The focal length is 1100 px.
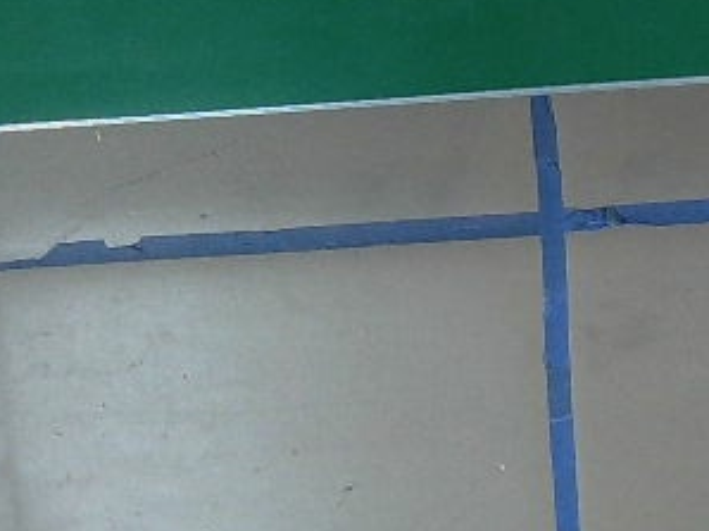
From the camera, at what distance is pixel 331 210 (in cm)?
47.1

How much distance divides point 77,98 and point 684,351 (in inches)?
10.31

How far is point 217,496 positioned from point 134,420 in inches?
1.94

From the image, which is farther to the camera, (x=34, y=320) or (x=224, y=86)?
(x=34, y=320)

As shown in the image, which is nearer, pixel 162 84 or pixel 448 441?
pixel 162 84

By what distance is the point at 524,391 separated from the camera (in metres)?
0.467

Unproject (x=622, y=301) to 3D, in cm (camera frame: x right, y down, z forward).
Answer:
(11.3, 1.5, 45.9)

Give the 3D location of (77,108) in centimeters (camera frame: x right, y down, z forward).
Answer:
(-9.8, -5.6, 40.5)

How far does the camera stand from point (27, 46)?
0.406 m

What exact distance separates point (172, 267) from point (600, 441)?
7.83 inches

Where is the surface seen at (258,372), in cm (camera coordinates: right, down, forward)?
(-4.1, 4.6, 48.2)

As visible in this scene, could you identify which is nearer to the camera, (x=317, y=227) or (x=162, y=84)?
(x=162, y=84)

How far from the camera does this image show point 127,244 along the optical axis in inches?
19.06

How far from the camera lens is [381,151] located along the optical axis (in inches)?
18.36

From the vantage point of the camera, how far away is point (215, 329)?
483 millimetres

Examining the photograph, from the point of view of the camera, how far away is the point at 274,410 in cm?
48.2

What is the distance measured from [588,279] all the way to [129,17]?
210 mm

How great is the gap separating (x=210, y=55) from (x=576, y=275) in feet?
0.577

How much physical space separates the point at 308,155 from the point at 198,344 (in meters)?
0.094

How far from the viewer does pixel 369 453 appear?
0.479 m

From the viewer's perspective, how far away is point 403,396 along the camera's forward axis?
47.4 cm
